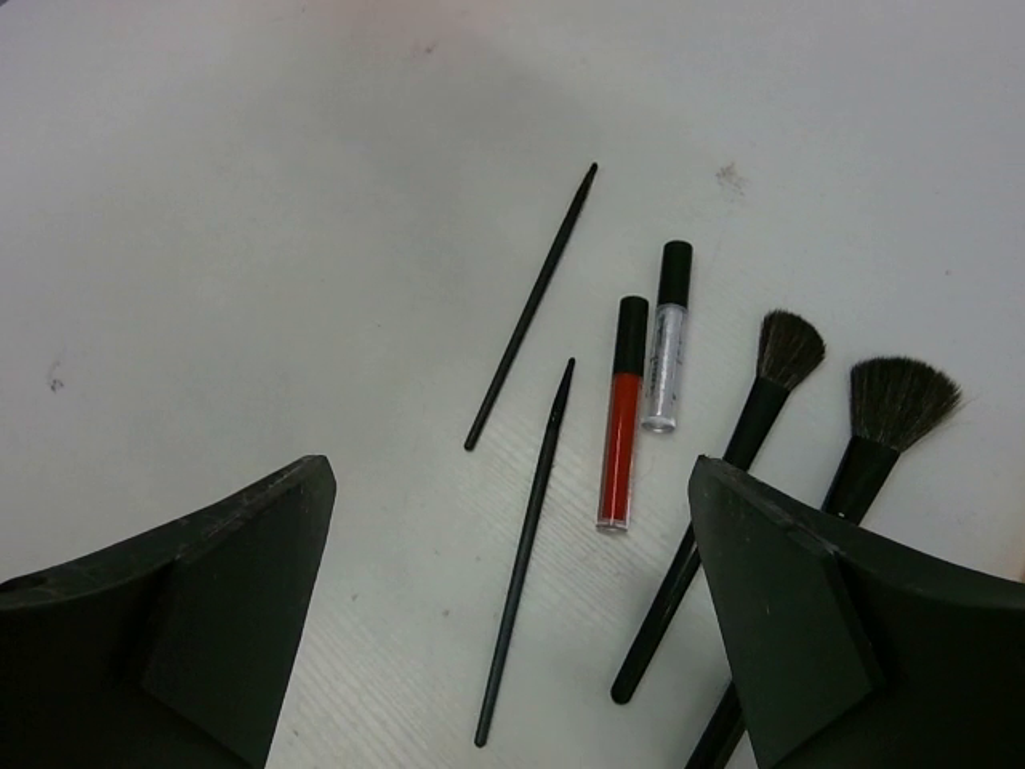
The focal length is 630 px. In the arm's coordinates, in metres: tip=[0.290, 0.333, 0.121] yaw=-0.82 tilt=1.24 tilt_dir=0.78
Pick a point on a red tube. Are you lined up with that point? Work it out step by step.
Red tube: at (620, 420)
Where the gripper would land if lowered straight down: (542, 542)
Error right in the image ≈ 0.034 m
Error up in the image ≈ 0.047 m
Image right, in the arm's axes = (cos(yaw), sin(yaw)) = (cos(-0.82), sin(-0.82)) = (0.682, -0.731)
Image up, in the arm's axes = (-sin(yaw), cos(yaw)) = (0.731, 0.682)
Move = error right · image right + error up · image up = 0.034 · (0.682, -0.731) + 0.047 · (0.731, 0.682) = (0.058, 0.007) m
Goal = tip + move = (0.290, 0.333) + (0.058, 0.007) = (0.348, 0.340) m
Length of the move = √(0.058² + 0.007²) = 0.058 m
Lined up (within 0.02 m)? 0.058 ≥ 0.02, so no
